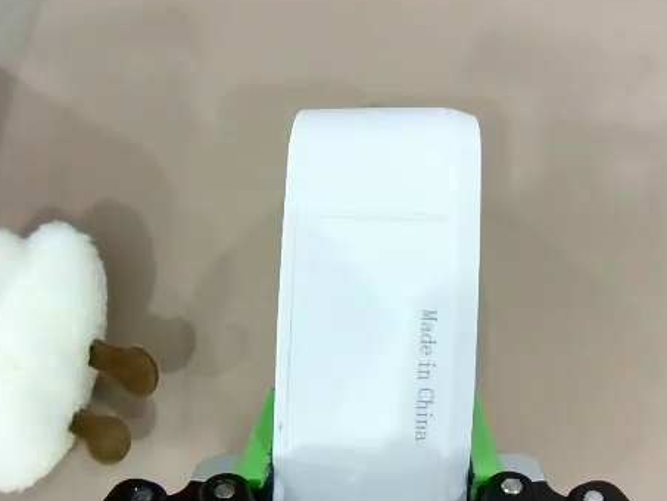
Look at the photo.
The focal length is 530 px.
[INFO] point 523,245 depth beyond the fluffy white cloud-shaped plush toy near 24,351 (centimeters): 3
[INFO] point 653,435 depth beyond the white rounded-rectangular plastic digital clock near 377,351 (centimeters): 6
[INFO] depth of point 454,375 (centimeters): 12
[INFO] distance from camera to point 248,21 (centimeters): 21
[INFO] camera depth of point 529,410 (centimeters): 19
